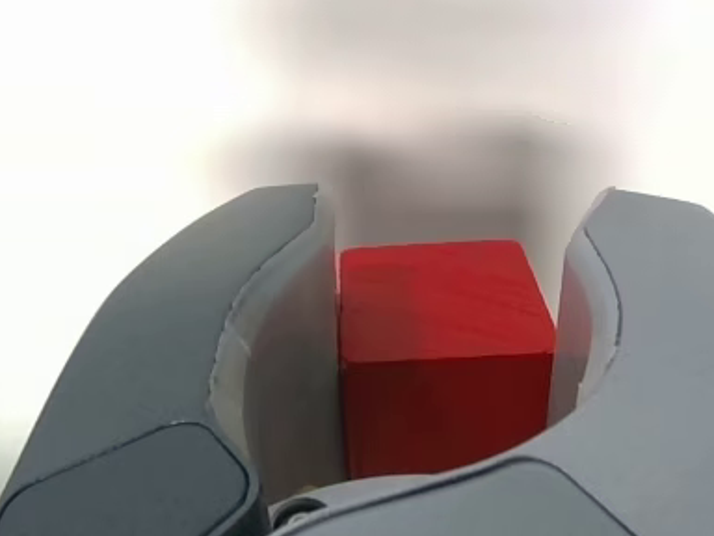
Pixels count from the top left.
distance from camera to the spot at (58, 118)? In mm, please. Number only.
187
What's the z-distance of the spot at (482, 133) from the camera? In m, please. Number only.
0.194
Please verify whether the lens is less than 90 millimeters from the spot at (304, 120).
no
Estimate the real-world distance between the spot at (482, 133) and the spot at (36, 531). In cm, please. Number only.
15.4
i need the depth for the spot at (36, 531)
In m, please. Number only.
0.066
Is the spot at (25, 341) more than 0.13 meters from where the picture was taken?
yes
